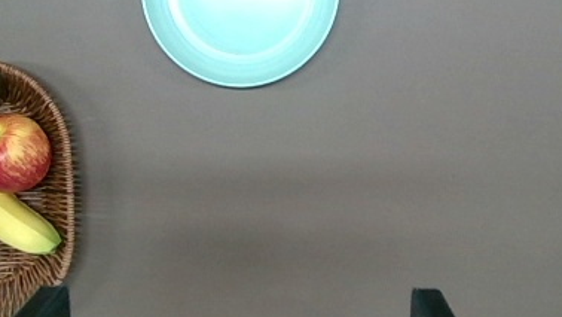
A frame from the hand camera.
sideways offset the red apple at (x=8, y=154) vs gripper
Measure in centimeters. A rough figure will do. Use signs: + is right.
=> -24
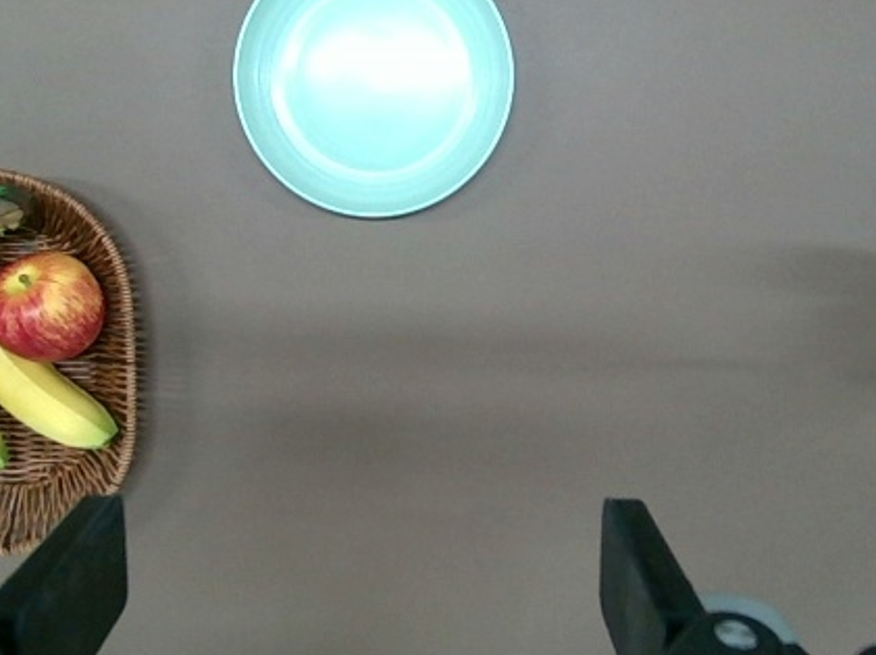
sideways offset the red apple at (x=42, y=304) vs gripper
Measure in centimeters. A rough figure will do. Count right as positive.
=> -24
